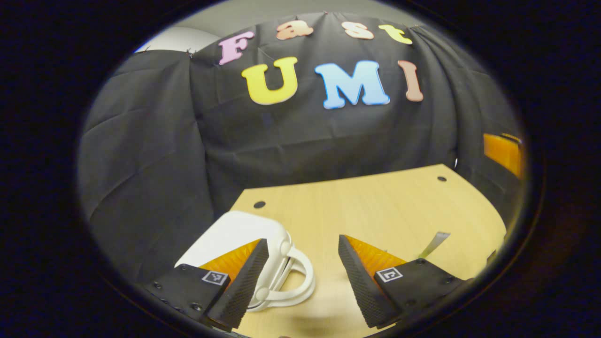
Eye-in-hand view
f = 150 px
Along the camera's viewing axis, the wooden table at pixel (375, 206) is 51.7 centimetres out.
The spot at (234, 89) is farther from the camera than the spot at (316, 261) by 54.1 centimetres.
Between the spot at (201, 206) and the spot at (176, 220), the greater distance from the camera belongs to the spot at (201, 206).
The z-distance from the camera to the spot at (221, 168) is 112.6 centimetres.
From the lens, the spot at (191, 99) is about 91.3 centimetres away.
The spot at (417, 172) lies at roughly 65.4 centimetres from the camera.
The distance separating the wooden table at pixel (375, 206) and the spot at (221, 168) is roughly 113.5 centimetres.
